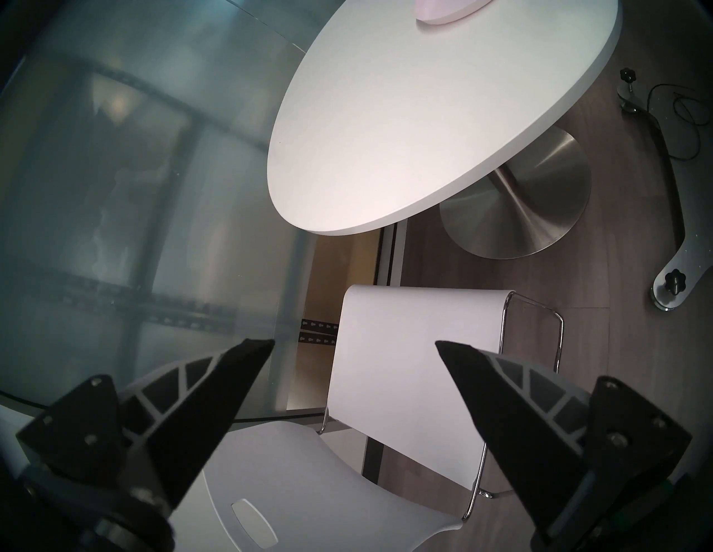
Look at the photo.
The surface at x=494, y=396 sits 8 cm from the camera.
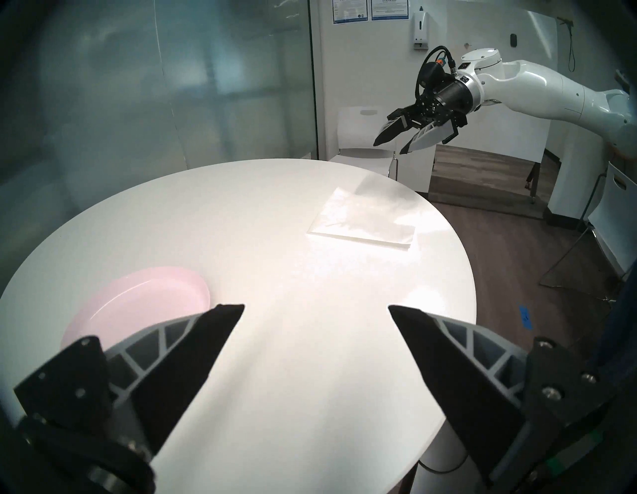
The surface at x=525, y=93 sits 34 cm from the camera.
